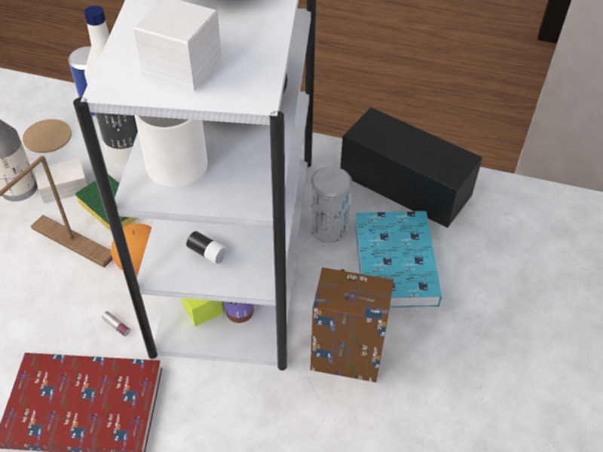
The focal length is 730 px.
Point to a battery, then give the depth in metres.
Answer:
(206, 247), 0.977 metres

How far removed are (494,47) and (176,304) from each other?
2.052 metres

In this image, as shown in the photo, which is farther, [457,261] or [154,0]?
[457,261]

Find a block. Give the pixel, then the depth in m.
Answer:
(63, 179), 1.272 m

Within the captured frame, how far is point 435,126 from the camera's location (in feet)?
8.187

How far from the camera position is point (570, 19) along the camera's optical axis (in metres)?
1.839

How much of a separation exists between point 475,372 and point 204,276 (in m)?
0.425

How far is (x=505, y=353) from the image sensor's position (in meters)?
1.101

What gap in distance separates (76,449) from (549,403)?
66.2 cm

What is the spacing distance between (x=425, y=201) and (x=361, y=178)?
0.128m

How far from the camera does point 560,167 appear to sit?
2.228 metres

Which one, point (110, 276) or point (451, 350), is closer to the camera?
point (451, 350)

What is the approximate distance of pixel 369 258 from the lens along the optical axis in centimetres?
118.0

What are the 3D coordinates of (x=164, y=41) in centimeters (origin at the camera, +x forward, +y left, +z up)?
(69.6, 13.0, 17.6)

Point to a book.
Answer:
[399,255]

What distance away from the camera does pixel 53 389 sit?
1032 millimetres

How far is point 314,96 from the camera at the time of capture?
2.591m

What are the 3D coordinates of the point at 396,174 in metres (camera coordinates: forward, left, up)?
(1.245, -0.162, 0.088)

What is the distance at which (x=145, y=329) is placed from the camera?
1028mm

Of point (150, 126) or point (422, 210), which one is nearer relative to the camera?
point (150, 126)

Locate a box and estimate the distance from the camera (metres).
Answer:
(350,324), 0.964 metres
